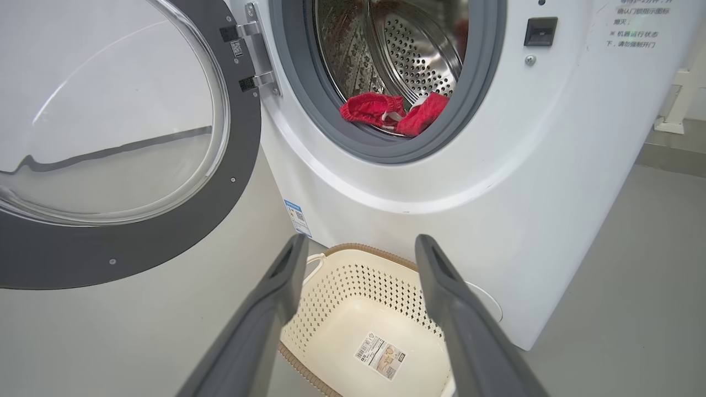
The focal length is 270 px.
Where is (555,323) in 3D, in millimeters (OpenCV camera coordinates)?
(361, 222, 467)

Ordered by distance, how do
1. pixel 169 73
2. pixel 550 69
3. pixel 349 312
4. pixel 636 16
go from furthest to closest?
pixel 349 312, pixel 169 73, pixel 550 69, pixel 636 16

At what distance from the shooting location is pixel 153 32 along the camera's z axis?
14.00 inches

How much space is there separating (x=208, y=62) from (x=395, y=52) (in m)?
0.408

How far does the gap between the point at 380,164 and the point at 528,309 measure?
297mm

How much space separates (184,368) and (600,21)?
741 mm

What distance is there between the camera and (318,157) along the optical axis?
0.523 m

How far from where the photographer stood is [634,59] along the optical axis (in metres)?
0.181

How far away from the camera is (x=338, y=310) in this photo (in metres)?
0.553

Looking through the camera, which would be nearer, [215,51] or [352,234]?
[215,51]

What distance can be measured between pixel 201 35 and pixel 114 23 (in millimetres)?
102

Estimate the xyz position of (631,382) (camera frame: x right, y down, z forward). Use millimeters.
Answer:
(419, 277, 377)

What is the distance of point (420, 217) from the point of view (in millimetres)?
410

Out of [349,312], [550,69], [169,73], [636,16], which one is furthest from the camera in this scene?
[349,312]

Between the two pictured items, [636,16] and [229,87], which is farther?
[229,87]

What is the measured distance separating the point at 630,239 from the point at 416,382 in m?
0.574

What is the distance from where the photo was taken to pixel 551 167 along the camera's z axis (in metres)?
0.256

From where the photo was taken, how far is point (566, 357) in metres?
0.423

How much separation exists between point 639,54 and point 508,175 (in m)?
0.138

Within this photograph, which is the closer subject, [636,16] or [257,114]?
[636,16]

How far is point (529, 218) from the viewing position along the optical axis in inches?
11.74

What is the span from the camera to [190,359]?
20.27 inches

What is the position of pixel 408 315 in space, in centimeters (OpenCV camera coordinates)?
(10.7, 22.1, 50.6)
